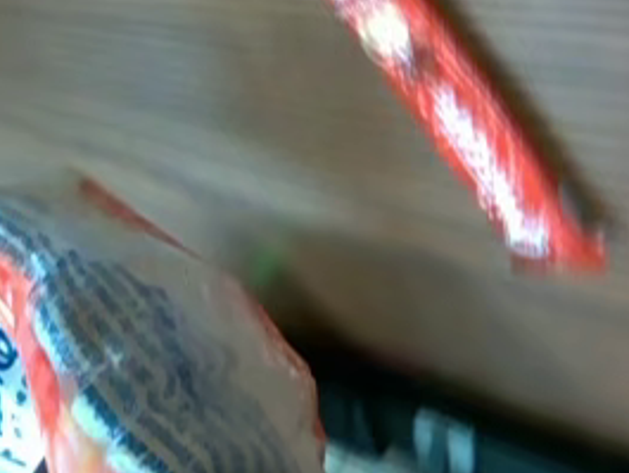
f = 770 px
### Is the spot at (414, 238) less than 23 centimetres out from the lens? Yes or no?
No

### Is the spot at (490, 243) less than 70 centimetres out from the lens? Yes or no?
Yes

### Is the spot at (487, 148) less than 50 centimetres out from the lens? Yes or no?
Yes

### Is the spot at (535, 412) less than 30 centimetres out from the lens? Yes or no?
No

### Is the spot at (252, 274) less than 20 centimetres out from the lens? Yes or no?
No

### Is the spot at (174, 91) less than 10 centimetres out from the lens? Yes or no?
No

